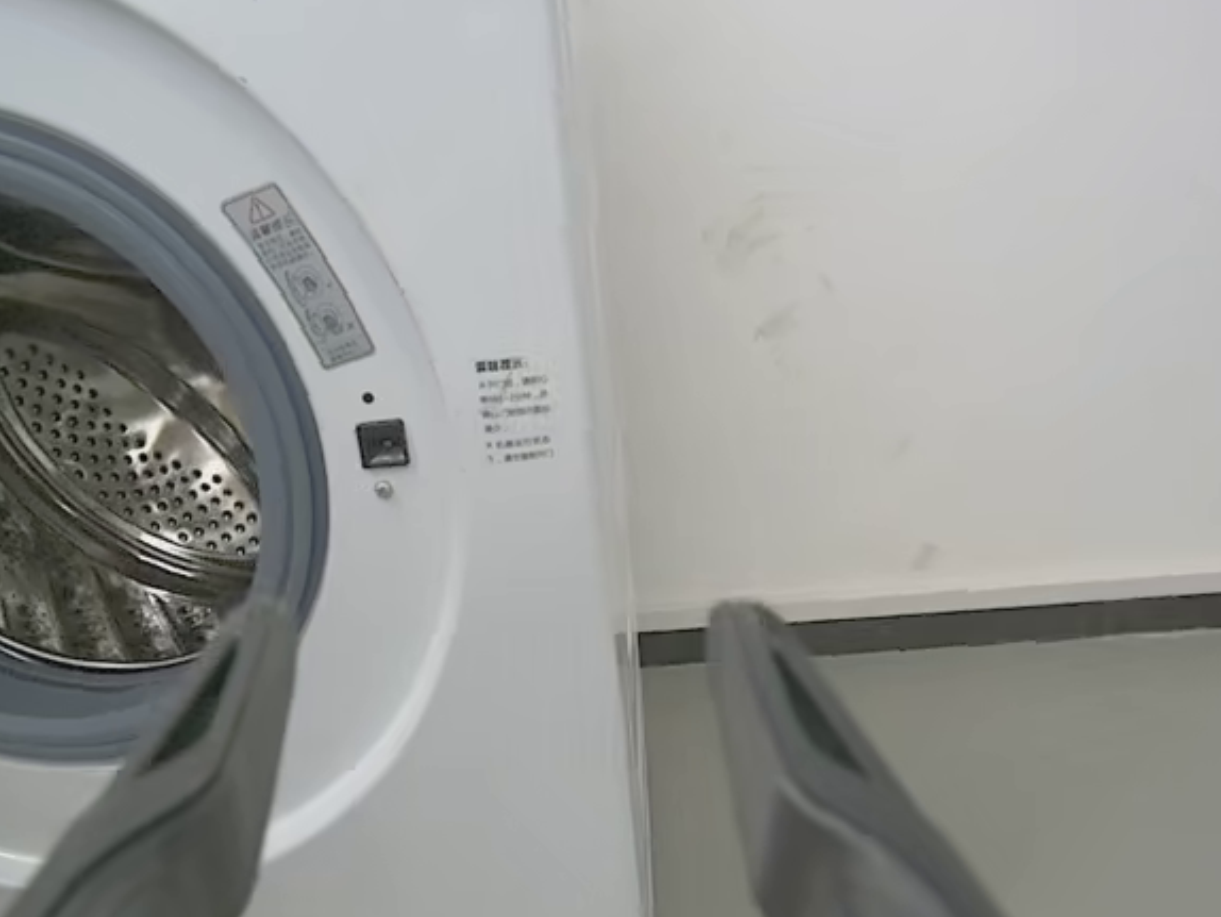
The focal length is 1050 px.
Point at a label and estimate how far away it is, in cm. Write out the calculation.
Location: (288, 249)
Endpoints: (249, 193), (354, 358)
Size in pixels = √((354 − 249)² + (358 − 193)²) = 196 px
Actual size ≈ 8.0 cm
Depth = focal length × actual size / size in pixels = 1050 × 8.0 / 196 = 42.9 cm
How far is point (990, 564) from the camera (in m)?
1.08
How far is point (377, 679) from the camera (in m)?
0.54
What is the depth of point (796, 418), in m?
1.04
